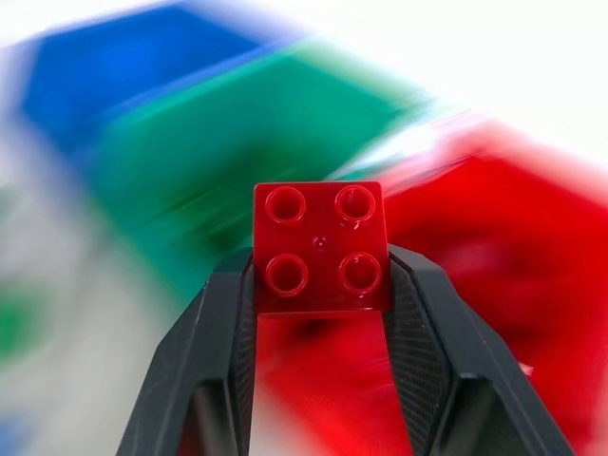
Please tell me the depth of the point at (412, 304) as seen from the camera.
0.070 m
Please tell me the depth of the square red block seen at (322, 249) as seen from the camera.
0.088 m
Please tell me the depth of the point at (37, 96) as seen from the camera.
0.251 m
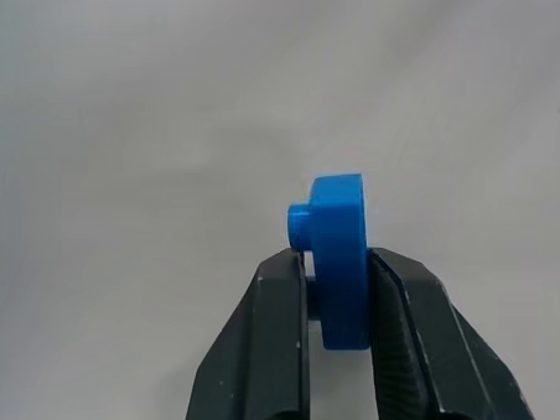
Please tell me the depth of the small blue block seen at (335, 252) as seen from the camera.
0.086 m
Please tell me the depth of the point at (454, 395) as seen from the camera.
0.058 m
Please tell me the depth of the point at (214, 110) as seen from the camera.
0.130 m
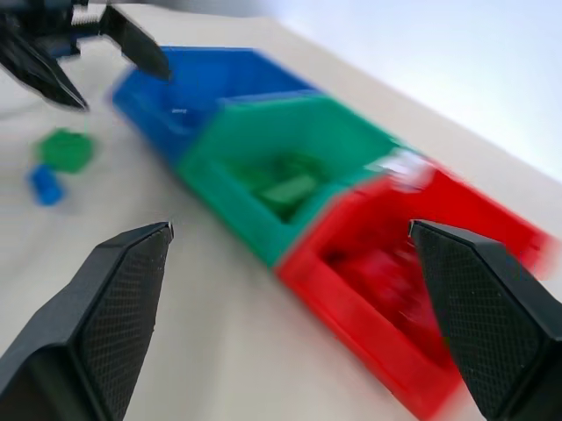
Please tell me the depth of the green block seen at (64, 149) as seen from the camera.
0.272 m
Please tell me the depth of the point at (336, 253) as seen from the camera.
0.240 m
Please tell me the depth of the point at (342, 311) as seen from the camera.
0.216 m
